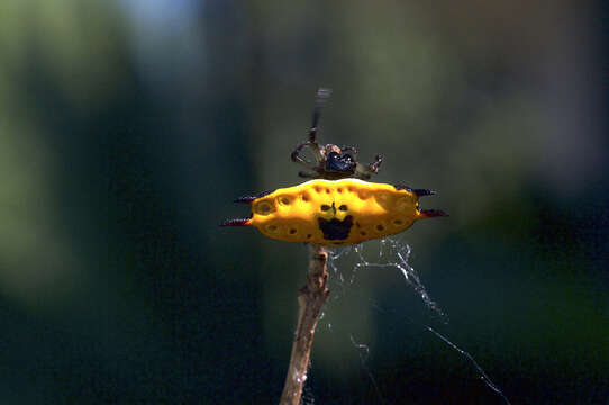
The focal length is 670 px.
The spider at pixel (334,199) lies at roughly 0.036 m from the camera.
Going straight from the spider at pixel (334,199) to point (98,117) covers 0.026 m.
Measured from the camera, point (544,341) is 0.053 m away.
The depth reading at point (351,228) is 0.037 m.
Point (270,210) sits 0.037 m from the camera.
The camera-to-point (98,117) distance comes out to 0.054 m.
